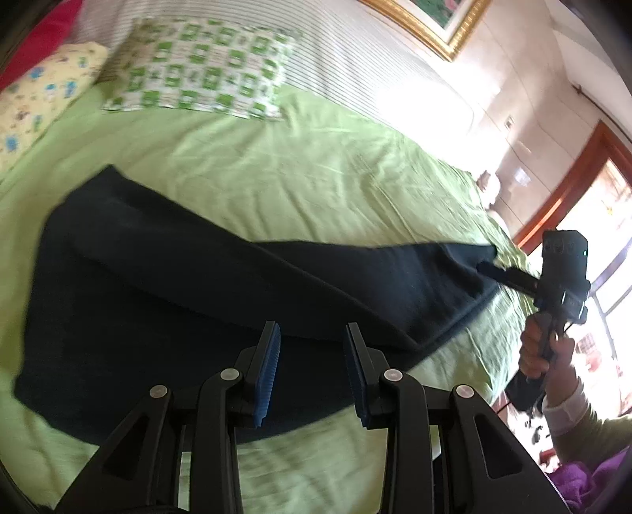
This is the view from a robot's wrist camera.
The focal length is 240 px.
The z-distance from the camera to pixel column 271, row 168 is 13.4 in.
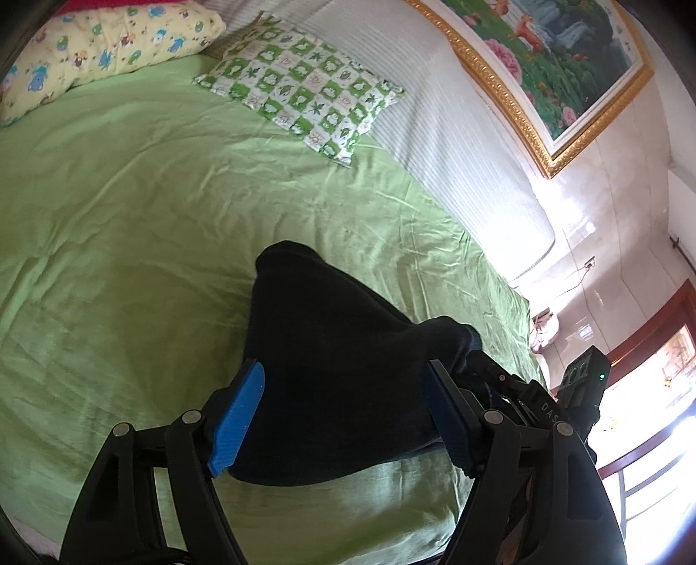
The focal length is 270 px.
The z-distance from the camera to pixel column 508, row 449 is 2.2 in.
